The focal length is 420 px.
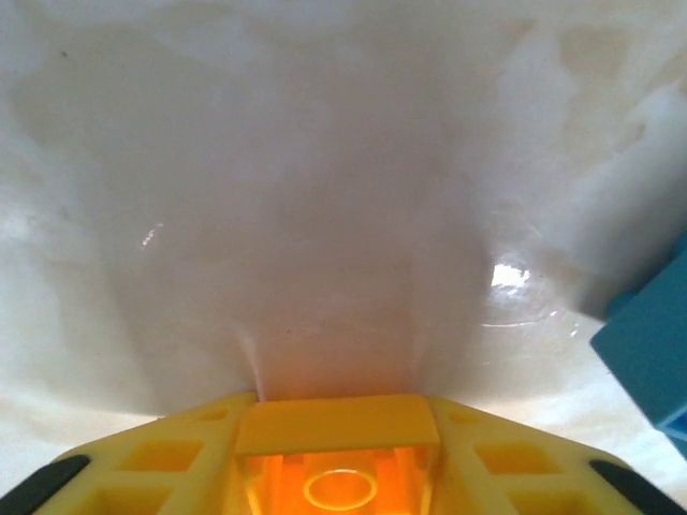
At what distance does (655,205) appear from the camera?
0.070 metres

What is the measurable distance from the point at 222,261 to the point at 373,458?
48 mm

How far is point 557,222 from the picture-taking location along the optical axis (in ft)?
0.233

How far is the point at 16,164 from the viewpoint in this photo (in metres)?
0.062

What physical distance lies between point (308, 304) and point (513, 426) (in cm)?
4.3

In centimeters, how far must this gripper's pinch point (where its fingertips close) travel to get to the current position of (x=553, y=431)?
5.3

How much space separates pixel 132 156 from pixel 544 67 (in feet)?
0.198

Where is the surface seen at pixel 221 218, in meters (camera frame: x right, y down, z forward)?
(-0.019, -0.007, 0.068)

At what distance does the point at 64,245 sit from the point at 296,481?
6.4 cm

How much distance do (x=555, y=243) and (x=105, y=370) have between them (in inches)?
3.54

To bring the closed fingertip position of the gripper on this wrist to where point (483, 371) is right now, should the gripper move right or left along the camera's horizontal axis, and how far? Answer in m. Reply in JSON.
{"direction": "right", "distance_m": 0.031}

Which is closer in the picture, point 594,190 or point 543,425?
point 594,190

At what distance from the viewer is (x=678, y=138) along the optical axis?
64mm

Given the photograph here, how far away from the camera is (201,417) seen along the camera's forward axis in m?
0.077

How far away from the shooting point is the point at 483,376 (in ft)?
0.297

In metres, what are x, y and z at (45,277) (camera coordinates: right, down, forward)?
(-0.051, 0.003, 0.073)

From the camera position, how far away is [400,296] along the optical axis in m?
0.078

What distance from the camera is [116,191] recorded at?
65 mm

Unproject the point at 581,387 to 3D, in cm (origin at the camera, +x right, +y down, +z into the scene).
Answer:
(5.5, 2.8, 9.4)

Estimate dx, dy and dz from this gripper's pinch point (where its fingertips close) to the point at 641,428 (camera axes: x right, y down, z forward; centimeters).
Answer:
(7.4, 0.7, 0.9)

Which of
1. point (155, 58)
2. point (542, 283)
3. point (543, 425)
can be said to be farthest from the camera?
point (543, 425)

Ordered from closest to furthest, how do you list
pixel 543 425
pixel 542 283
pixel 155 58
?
1. pixel 155 58
2. pixel 542 283
3. pixel 543 425

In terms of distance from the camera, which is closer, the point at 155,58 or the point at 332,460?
the point at 155,58

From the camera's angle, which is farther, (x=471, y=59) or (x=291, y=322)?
(x=291, y=322)

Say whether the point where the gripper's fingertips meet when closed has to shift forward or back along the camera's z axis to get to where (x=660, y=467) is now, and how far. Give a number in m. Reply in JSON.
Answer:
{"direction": "forward", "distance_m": 0.019}

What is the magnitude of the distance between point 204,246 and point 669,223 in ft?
0.261

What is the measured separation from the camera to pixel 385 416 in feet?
0.248
